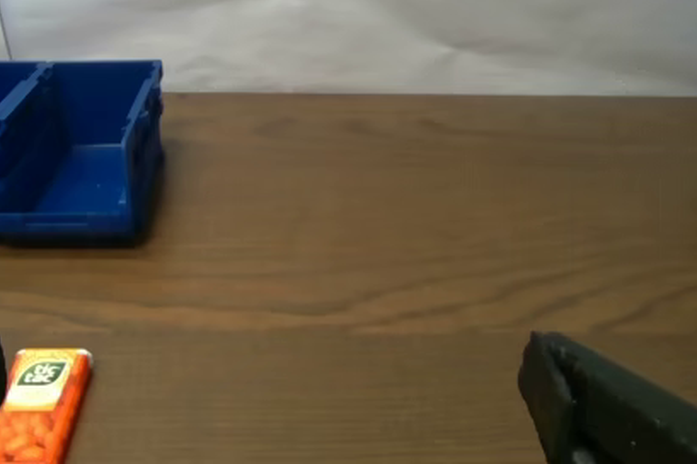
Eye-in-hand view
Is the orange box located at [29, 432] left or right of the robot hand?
Left
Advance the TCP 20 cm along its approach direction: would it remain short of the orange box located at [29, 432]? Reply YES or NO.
NO
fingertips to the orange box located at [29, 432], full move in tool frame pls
Left 10.9 cm / down 15.0 cm / forward 8.6 cm
